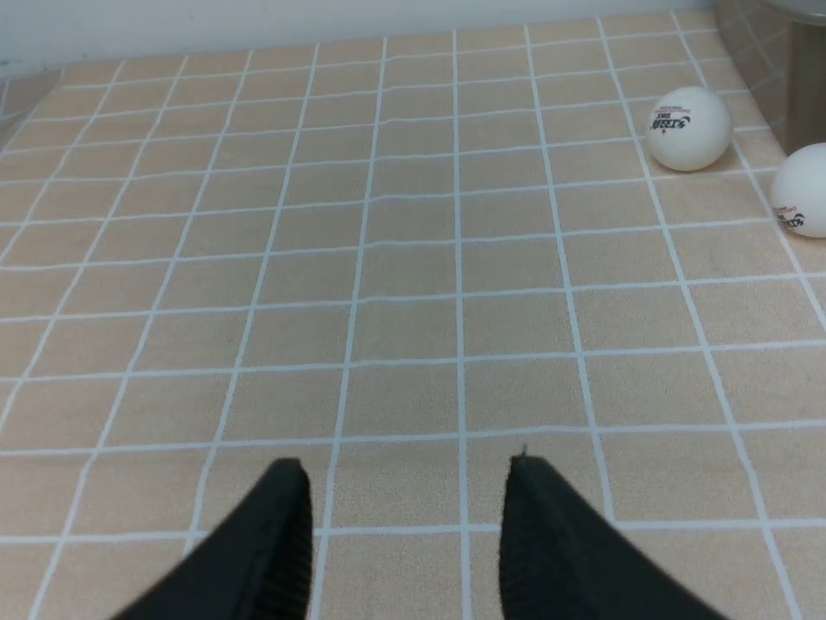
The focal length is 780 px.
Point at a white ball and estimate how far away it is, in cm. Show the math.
Position in the image: (824, 183)
Endpoints: (822, 143), (822, 237)
Span in pixels = 237 − 143 = 94 px
True span ≈ 3.9 cm
Depth = focal length × true span ÷ span in pixels = 780 × 3.9 ÷ 94 = 32.4 cm
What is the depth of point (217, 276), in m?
0.37
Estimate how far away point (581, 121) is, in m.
0.44
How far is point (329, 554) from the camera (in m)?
0.26
